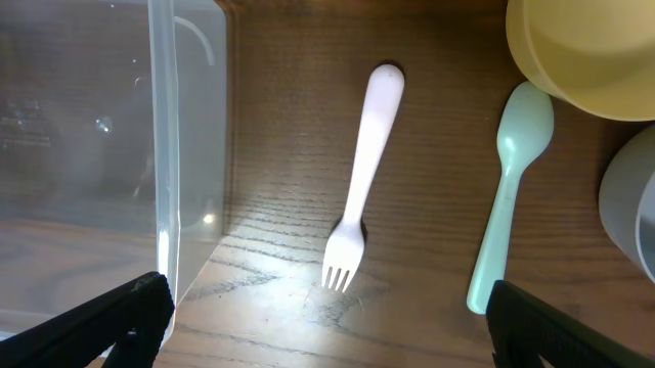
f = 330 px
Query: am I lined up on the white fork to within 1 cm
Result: no
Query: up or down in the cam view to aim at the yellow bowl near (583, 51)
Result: up
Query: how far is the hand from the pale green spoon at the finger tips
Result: 17.2 cm
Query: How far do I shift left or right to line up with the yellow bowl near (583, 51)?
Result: 15.4 cm to the right
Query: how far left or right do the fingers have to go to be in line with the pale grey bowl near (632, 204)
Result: 16.4 cm to the right
